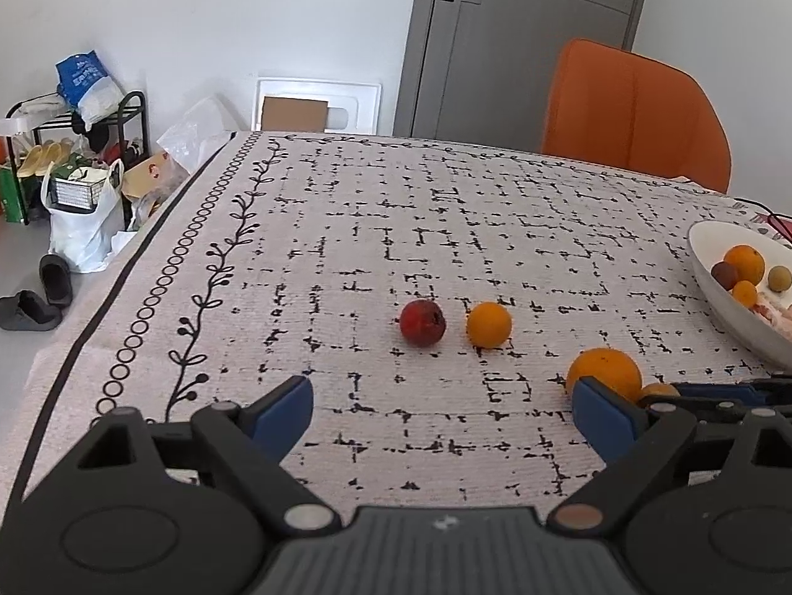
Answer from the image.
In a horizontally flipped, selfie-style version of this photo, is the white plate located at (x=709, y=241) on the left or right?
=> left
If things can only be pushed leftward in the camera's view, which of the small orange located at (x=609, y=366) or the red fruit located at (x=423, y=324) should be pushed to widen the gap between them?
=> the red fruit
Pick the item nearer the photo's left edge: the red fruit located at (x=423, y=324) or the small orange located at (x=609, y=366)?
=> the red fruit
